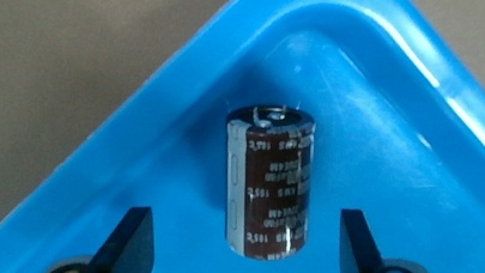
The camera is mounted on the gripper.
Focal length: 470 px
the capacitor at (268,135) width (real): 0.027 m.
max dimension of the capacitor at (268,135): 0.051 m.
